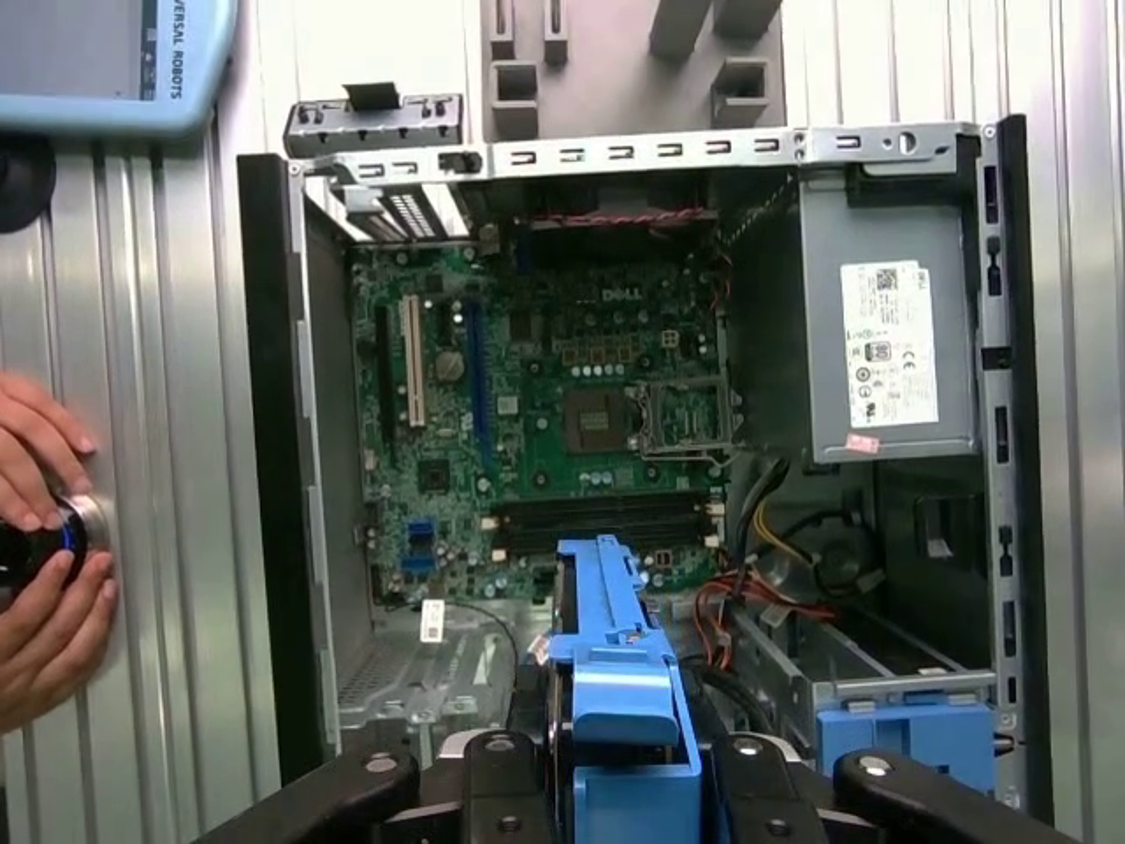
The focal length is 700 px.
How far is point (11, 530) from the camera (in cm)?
43.8
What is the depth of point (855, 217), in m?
0.33
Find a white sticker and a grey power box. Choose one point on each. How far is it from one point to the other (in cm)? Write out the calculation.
White sticker: pixel (888, 306), depth ~ 32.9 cm
Grey power box: pixel (892, 378), depth ~ 33.0 cm
Offset in the image plane ~ 3.4 cm
Depth offset = 33.0 - 32.9 = 0.1 cm
Straight-line distance = sqrt(offset in the image plane**2 + depth offset**2) = sqrt(3.4**2 + 0.1**2) = 3.4 cm
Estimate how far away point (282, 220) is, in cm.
31.1
